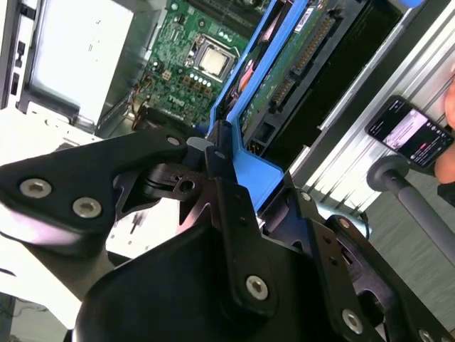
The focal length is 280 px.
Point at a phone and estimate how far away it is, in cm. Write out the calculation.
Location: (400, 126)
Endpoints: (397, 152), (424, 113)
Size in the image = √((424 - 397)² + (152 - 113)²) = 47 px
Actual size ≈ 7.9 cm
Depth = focal length × actual size / size in the image = 280 × 7.9 / 47 = 47.1 cm
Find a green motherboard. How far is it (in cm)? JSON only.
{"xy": [196, 53], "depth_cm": 41.7}
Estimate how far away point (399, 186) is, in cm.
50.4
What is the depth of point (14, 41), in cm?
27.1
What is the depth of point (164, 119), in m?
0.406
